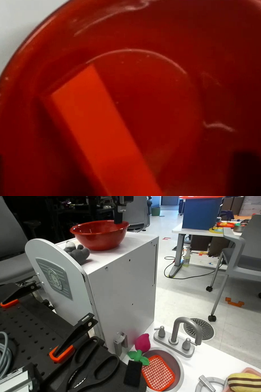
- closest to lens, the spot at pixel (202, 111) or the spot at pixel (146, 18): the spot at pixel (146, 18)
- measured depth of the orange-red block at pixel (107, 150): 201 mm
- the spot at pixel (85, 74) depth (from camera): 194 mm
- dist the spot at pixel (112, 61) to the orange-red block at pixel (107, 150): 46 mm
